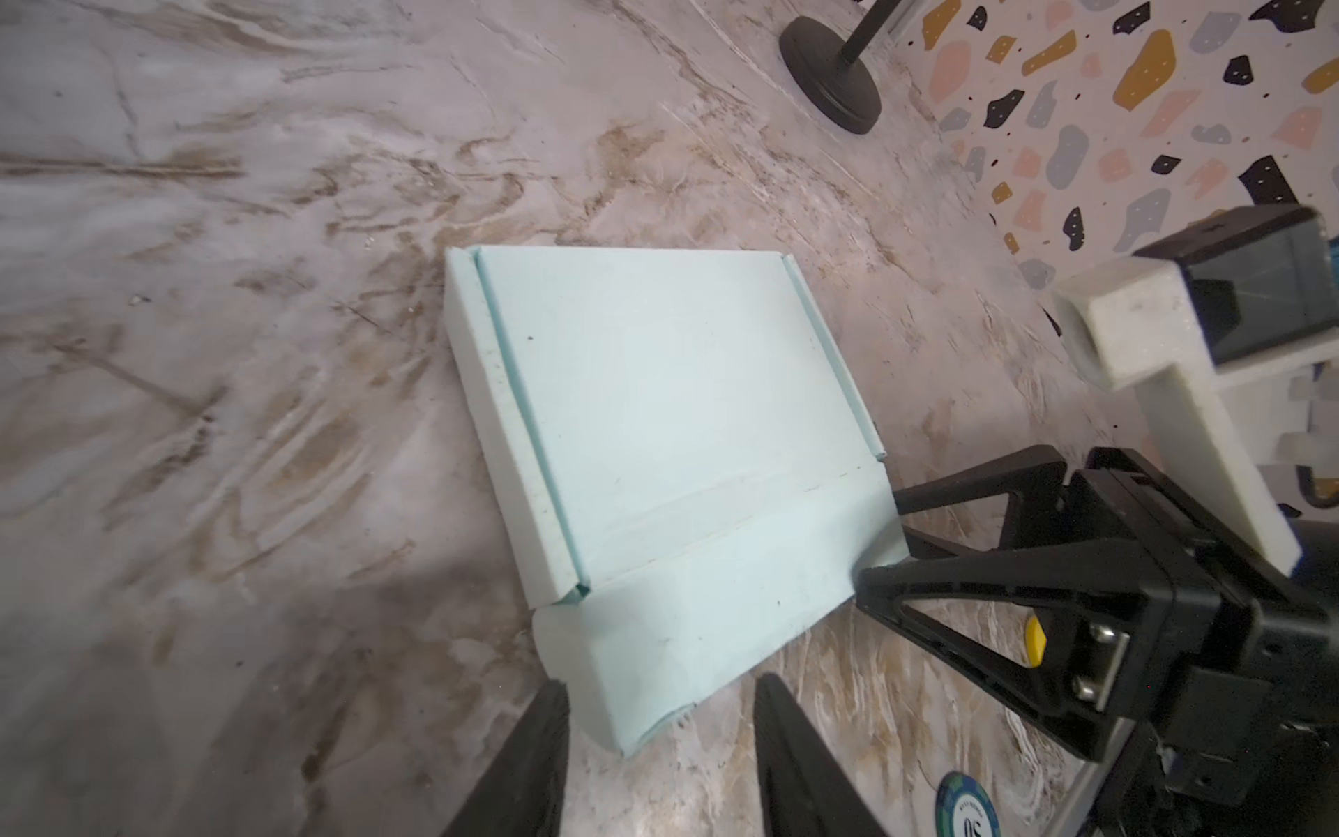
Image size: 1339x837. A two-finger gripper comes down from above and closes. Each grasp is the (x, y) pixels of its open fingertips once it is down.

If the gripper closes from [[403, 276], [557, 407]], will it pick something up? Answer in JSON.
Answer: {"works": true}

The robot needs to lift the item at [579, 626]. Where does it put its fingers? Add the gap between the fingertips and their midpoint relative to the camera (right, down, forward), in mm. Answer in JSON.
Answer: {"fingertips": [[637, 454], [762, 668]], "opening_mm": 87, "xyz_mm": [14, 42, 177]}

